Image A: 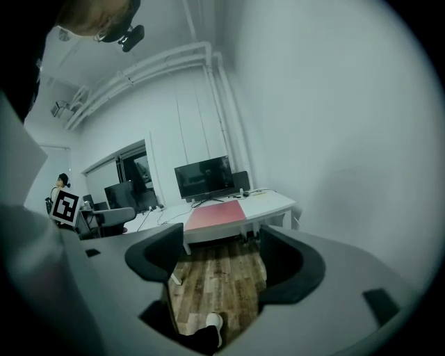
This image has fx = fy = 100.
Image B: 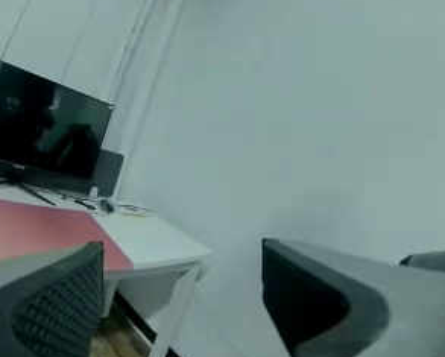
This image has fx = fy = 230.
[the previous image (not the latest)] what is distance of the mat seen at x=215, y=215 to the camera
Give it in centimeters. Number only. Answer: 80.8
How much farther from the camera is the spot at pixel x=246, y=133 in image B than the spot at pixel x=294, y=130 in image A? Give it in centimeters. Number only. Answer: 42.6
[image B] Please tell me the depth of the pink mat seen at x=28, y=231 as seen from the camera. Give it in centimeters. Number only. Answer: 53.2
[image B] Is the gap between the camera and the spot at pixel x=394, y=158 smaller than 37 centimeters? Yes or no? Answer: No.
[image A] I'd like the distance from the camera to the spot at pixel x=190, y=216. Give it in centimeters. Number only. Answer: 86.1
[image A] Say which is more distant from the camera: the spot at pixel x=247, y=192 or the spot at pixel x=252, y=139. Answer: spot at pixel x=252, y=139
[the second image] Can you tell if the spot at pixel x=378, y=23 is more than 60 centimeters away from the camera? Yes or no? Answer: Yes.
